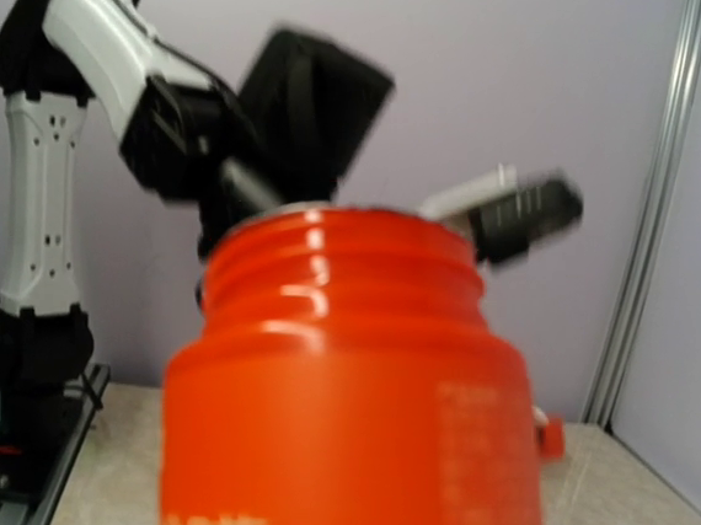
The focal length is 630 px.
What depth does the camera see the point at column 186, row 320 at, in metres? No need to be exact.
About 0.80 m.
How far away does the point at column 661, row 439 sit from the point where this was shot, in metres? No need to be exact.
About 0.82 m.
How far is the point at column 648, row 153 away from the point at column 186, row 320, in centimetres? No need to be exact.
About 71 cm.
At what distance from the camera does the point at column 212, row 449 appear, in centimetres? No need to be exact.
About 6 cm.
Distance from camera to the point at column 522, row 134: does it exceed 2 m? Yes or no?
No.
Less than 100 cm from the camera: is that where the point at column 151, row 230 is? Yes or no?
Yes.
